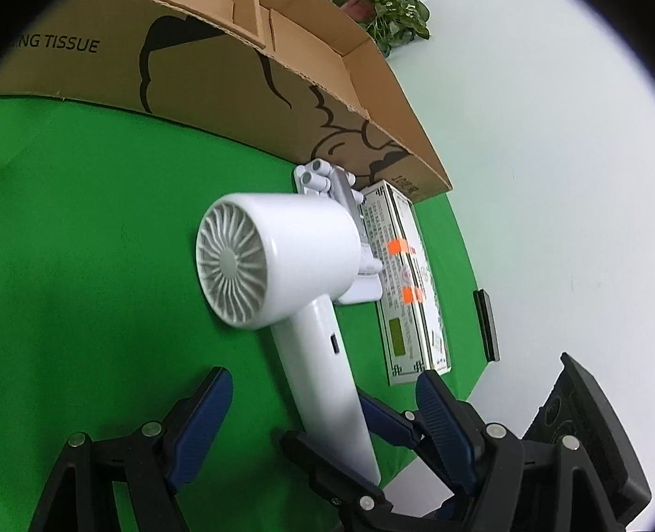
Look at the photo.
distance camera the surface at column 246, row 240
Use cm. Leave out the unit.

10.1

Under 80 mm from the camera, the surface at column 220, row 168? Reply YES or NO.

NO

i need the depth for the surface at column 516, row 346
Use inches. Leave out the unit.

21.6

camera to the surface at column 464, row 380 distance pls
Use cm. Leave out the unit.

36.4

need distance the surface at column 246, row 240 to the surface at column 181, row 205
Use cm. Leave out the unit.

5.2

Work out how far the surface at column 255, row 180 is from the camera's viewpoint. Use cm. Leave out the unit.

17.0

